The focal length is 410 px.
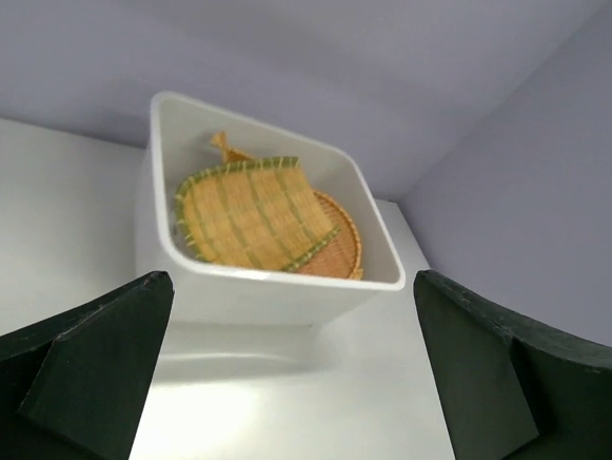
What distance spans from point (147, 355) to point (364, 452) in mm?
535

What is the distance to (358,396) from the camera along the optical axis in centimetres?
62.7

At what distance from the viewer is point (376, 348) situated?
713 mm

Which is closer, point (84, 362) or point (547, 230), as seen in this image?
point (84, 362)

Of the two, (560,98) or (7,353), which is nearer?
(7,353)

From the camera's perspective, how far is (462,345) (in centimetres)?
10.6

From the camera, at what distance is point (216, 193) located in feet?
1.816

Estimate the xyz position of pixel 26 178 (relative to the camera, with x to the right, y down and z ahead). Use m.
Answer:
(-0.370, -0.068, 0.543)

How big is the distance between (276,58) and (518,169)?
1.801 feet

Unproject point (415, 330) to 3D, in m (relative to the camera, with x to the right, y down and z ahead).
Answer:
(0.216, 0.198, 0.809)

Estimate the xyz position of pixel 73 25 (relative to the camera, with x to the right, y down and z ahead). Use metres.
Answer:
(-0.288, -0.252, 0.507)

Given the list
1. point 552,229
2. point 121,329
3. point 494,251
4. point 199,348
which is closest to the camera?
point 121,329

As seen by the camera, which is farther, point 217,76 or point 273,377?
point 217,76

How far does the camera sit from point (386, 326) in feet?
2.511

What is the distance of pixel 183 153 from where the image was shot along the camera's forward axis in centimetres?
60.8

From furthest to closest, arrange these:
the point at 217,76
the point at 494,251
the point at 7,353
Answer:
the point at 494,251 > the point at 217,76 > the point at 7,353

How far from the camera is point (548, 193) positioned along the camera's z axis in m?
0.798

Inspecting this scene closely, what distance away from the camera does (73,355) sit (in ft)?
0.292

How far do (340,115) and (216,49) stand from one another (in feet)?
0.894

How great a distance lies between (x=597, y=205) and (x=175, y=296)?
0.732 metres

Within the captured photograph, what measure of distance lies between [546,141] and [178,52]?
0.700 meters

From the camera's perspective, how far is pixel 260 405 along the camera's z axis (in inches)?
20.72

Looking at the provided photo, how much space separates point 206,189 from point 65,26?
0.260 m
